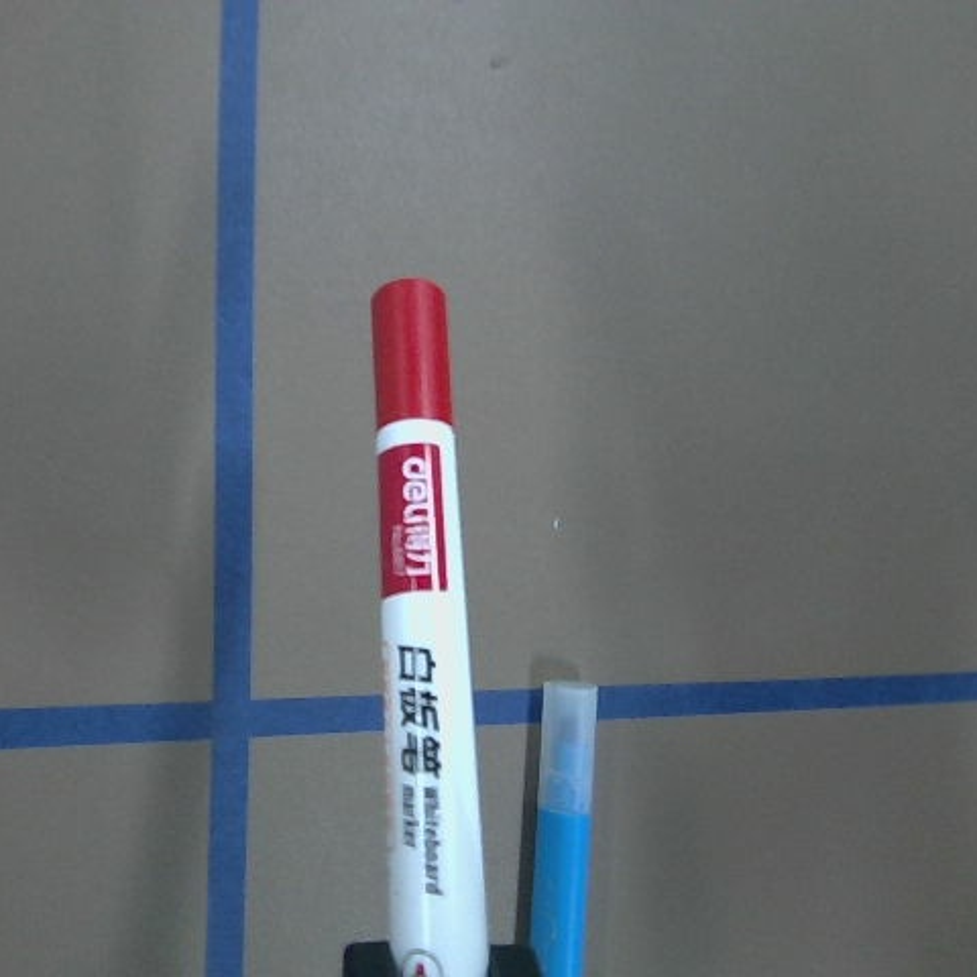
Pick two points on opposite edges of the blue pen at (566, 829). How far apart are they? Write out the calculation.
Actual size ~ 1.5 cm
Opposite edges: (538, 828), (591, 831)
Apparent size = sqrt((591 - 538)**2 + (831 - 828)**2) = 53 px
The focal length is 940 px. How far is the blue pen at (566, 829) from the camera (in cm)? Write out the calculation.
Depth = focal length * actual size / apparent size = 940 * 1.5 / 53 = 26.6 cm
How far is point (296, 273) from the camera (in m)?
0.257
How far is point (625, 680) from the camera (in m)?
0.283
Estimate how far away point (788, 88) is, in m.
0.301
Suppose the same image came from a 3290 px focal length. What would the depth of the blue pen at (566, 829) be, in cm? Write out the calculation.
Depth = focal length * actual size / apparent size = 3290 * 1.5 / 53 = 93.1 cm
